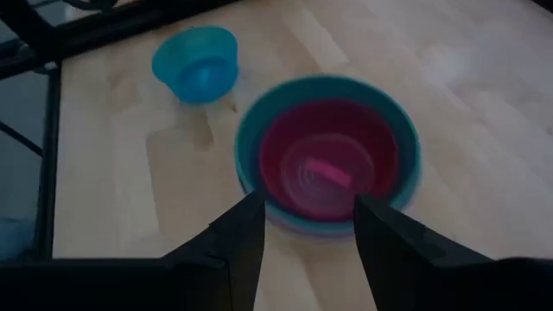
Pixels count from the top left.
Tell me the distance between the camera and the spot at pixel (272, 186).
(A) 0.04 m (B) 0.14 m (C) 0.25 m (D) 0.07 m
(C) 0.25 m
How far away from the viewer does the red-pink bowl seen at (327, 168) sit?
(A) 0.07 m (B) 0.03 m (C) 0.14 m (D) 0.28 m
(D) 0.28 m
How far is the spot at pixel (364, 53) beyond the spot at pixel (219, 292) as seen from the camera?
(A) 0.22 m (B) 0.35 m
(B) 0.35 m
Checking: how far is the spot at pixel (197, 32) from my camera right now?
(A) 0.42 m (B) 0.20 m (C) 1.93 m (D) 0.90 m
(A) 0.42 m
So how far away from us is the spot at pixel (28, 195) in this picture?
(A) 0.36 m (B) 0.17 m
(A) 0.36 m
